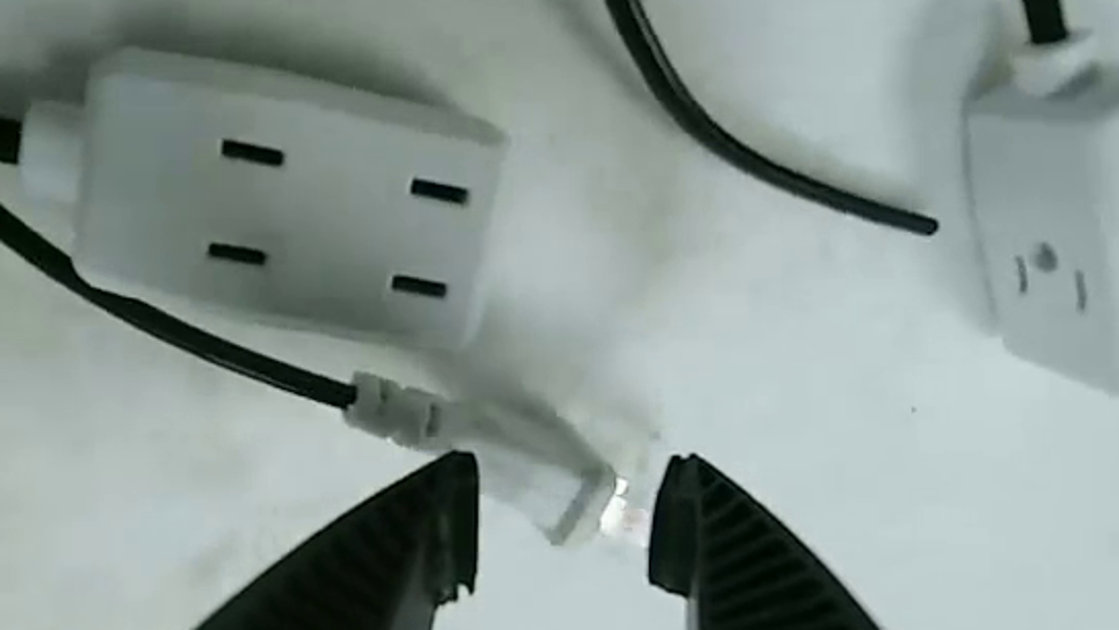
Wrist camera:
Give me the width of the white plug near (267, 198), please. In cm, please. Tell me briefly.
=> 3.1 cm or so.
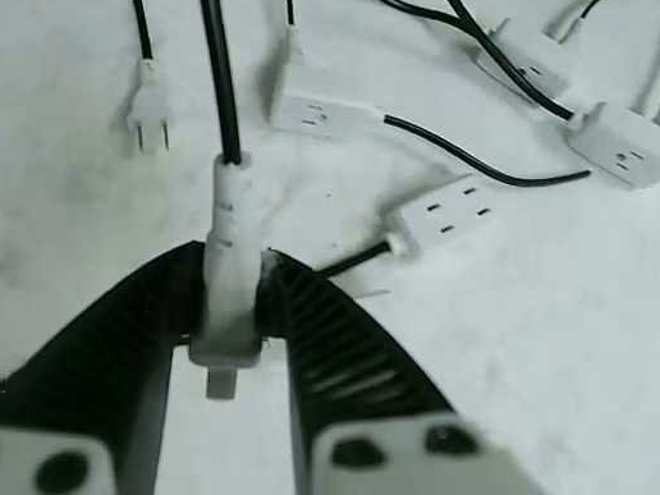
Give me the width of the white two-prong plug near (150, 114), please. In cm, please. Tell me briefly.
=> 1.9 cm or so.
